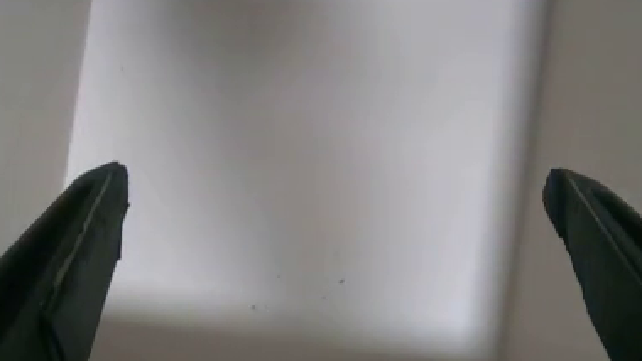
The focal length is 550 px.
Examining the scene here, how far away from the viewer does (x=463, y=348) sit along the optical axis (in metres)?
0.396

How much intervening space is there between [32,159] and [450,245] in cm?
28.3

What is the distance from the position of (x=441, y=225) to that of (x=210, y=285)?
0.170 m

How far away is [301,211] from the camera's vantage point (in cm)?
39.5

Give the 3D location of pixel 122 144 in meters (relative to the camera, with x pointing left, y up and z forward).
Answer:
(0.139, 0.025, 0.382)

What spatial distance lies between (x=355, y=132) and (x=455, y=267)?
12.0cm

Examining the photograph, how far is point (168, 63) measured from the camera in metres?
0.382

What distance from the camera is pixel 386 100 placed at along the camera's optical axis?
0.392 meters

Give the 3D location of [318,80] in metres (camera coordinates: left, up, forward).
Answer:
(0.002, 0.070, 0.391)

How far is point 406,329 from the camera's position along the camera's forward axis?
0.394 metres

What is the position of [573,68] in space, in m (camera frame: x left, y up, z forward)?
(-0.146, 0.065, 0.328)

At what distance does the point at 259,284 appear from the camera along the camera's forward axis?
39.0cm

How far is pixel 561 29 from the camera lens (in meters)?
0.347

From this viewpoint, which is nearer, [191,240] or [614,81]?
[614,81]

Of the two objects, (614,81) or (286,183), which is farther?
(286,183)

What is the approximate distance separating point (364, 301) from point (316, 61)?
0.565ft

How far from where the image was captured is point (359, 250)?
39.5 centimetres

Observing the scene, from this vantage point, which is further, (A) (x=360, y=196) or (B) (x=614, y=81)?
(A) (x=360, y=196)

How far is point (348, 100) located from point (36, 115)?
0.203 m

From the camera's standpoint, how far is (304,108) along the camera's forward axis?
0.394 meters

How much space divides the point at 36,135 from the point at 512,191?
31.3cm
